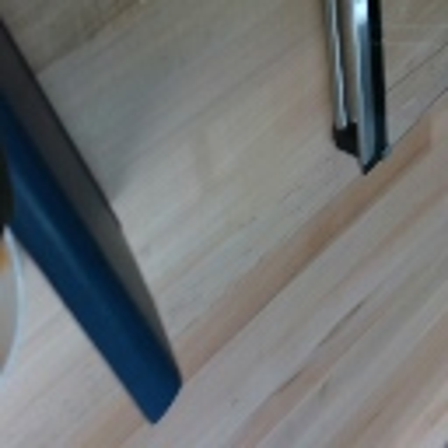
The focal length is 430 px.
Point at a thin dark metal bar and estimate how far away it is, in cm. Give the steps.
Location: (355, 78)
Endpoints: (329, 86), (381, 83)
Apparent size = √((381 − 329)² + (86 − 83)²) = 52 px
True size ≈ 3.8 cm
Distance from the camera = focal length × true size / apparent size = 430 × 3.8 / 52 = 31.4 cm
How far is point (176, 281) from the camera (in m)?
0.321
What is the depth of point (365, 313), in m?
0.438
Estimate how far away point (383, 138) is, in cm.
33.6
